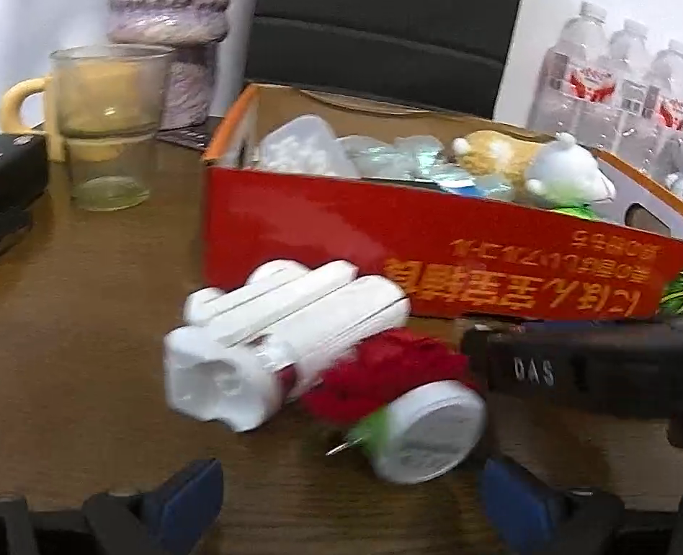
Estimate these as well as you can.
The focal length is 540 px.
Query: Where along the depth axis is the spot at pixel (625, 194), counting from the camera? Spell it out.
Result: four hundred twenty-three millimetres
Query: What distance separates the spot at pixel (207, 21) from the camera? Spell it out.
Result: four hundred eighty-nine millimetres
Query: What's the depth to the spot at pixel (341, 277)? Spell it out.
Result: two hundred forty-one millimetres
